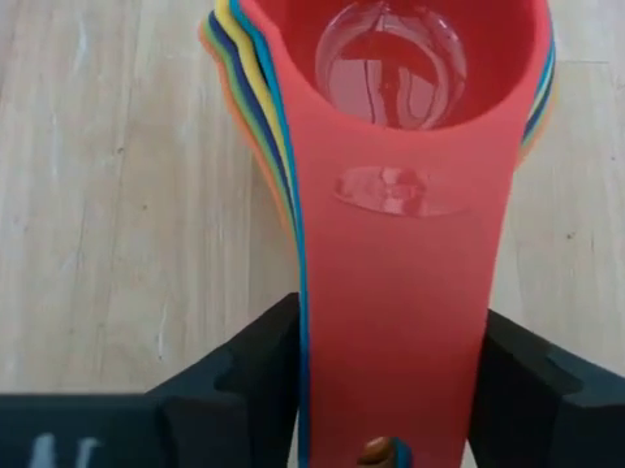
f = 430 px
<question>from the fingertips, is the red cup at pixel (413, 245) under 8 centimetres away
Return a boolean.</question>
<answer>true</answer>
